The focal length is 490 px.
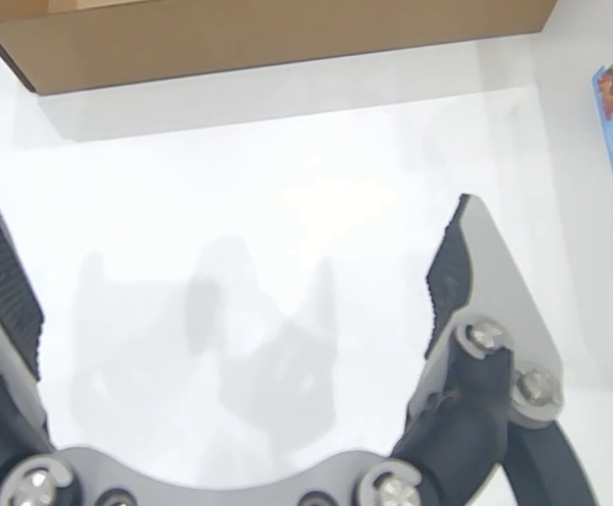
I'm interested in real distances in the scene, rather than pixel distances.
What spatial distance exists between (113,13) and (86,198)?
0.096 meters

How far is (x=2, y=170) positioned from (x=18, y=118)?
0.033 metres

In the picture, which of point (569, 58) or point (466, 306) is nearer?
point (466, 306)

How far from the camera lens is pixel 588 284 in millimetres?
248

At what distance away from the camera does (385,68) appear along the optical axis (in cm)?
27.6

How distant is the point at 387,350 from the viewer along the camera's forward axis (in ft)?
0.783

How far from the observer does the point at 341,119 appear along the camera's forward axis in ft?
0.871

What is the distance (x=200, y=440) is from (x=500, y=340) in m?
0.163

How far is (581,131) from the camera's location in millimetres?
243

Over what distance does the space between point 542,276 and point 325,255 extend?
0.324 feet

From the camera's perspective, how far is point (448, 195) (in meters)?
0.260

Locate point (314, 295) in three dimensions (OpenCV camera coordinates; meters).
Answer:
(0.003, 0.020, 0.241)

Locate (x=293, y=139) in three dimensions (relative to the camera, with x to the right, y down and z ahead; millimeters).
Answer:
(-6, -60, 260)

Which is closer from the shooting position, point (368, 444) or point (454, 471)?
point (454, 471)

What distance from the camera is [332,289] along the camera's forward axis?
24.3 cm

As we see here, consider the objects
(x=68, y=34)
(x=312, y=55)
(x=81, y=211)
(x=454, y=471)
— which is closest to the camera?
(x=454, y=471)

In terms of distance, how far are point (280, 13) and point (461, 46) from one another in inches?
4.43

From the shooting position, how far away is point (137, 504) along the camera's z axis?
2.55 inches

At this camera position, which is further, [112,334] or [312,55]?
[312,55]

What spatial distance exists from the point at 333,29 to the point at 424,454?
222mm

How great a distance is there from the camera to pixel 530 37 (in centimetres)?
28.9

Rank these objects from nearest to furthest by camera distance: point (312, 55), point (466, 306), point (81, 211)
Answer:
1. point (466, 306)
2. point (81, 211)
3. point (312, 55)

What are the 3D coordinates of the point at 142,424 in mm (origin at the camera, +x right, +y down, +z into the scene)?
(-72, 77, 218)
